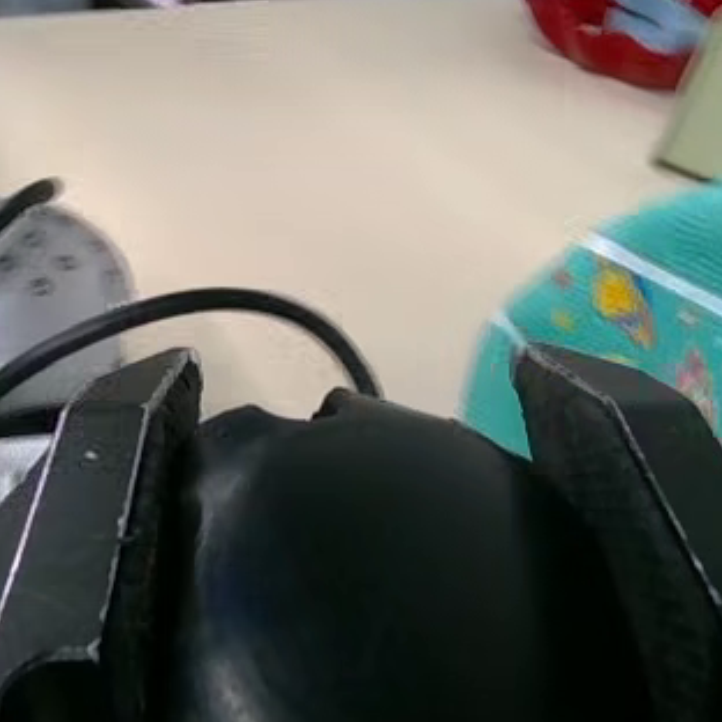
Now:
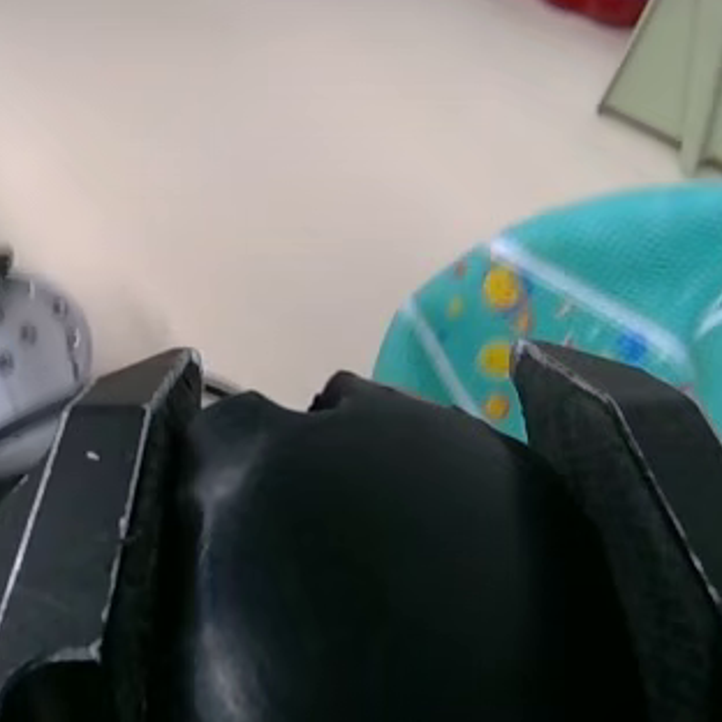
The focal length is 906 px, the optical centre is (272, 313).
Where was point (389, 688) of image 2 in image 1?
on the gripper
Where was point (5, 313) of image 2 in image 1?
moved
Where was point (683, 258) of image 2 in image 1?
out of view
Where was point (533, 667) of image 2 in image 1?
on the gripper
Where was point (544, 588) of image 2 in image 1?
on the gripper
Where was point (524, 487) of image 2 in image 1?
on the gripper
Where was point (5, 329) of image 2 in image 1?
moved
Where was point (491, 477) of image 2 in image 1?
on the gripper
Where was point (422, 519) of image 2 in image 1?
on the gripper
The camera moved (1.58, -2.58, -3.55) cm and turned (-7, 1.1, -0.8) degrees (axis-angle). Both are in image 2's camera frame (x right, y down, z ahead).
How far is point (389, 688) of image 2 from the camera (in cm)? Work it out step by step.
Same point in image 1: it moves with the camera, so can't triangulate
Depth by eye ≈ 6.3 cm
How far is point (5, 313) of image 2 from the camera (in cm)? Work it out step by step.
Same point in image 1: it moved, so can't triangulate
Depth by eye ≈ 29.9 cm
